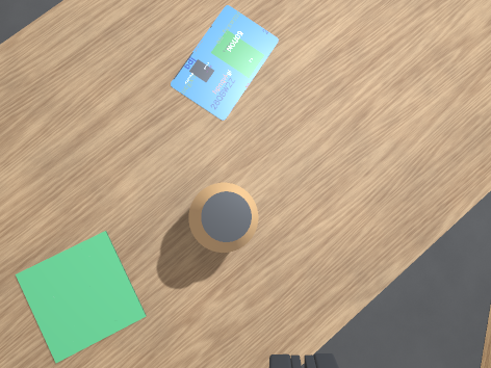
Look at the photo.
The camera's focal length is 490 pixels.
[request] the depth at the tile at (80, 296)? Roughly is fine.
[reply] 377 millimeters
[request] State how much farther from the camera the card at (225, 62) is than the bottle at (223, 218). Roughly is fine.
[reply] 113 millimeters
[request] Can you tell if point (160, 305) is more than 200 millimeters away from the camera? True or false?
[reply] true
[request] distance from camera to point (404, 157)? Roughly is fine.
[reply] 414 millimeters
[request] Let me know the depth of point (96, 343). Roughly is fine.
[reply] 379 millimeters
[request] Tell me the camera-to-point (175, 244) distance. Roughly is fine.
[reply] 390 millimeters
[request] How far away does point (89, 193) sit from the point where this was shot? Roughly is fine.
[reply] 387 millimeters
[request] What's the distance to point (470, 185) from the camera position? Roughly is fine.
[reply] 417 millimeters
